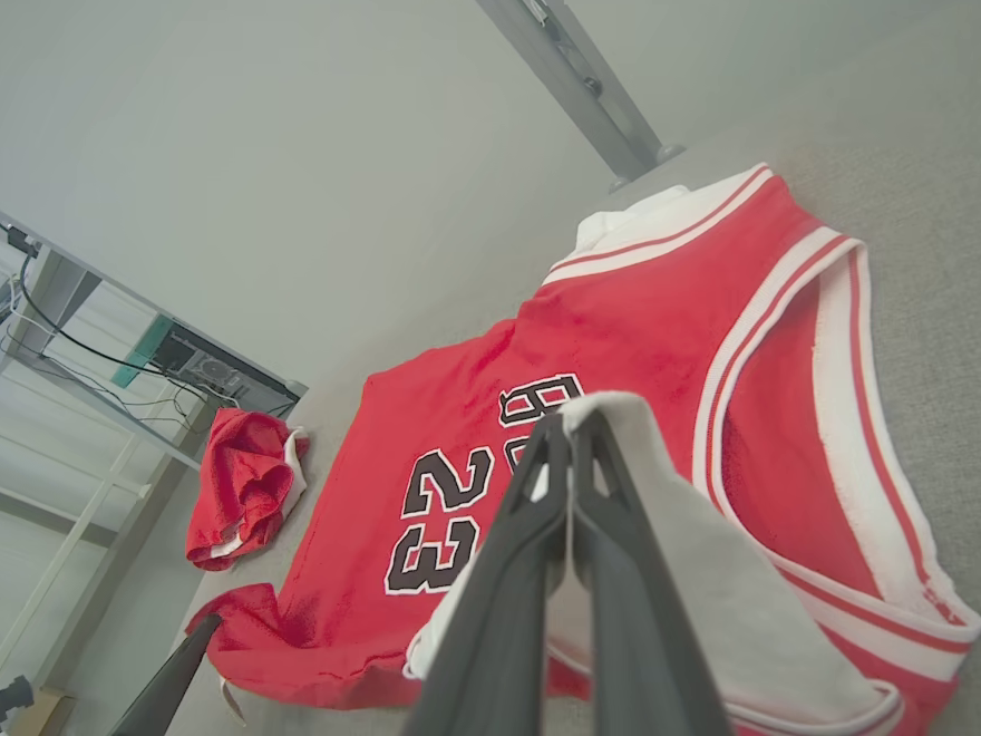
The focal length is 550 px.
how long is the red fabric at pixel x=244, y=477
Measure in centimetres. No need to be exact. Write numbers in words.
Answer:
Thirteen centimetres
Which sits further from the lens, the garment at pixel x=700, y=310 or the red fabric at pixel x=244, y=477?
Answer:
The red fabric
How far apart are the garment at pixel x=700, y=310 and the red fabric at pixel x=244, y=477 in real space, point to point (centimetres)? No need to be exact. Write numbers in words.
Answer:
Thirty-nine centimetres
